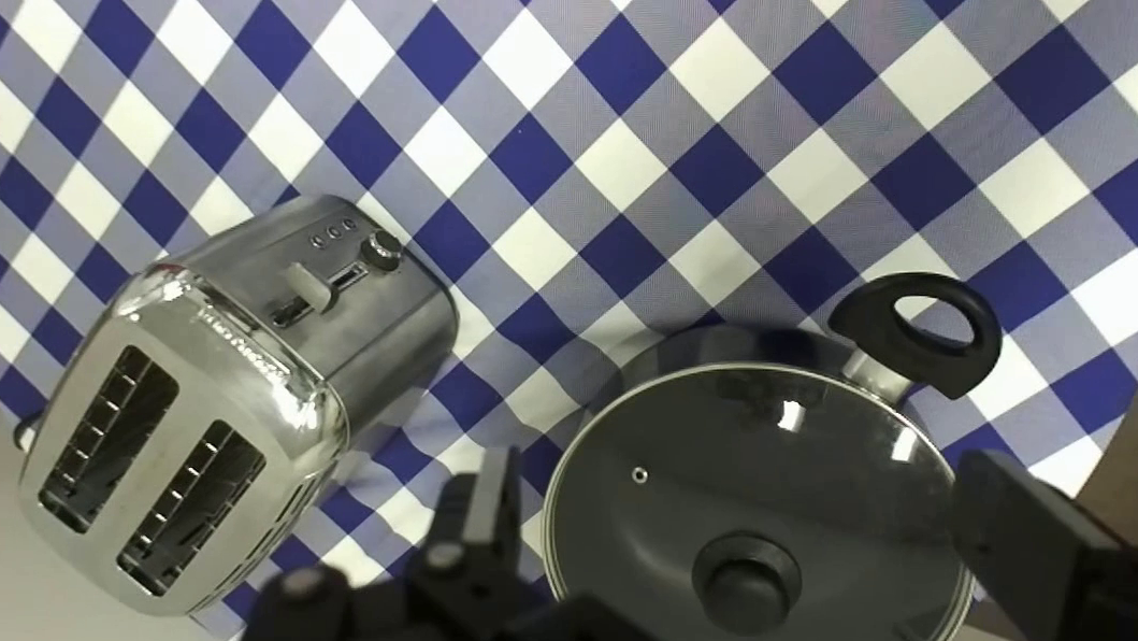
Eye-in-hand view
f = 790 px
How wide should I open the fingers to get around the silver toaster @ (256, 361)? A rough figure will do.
Approximately 6 in.
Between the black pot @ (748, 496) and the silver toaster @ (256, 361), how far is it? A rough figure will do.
Straight line: 11 in.
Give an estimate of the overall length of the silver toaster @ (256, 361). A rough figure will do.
Somewhere around 11 in.
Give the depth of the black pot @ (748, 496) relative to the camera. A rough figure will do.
Around 18 in.
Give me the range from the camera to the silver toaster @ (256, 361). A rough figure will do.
The depth is 16 in.
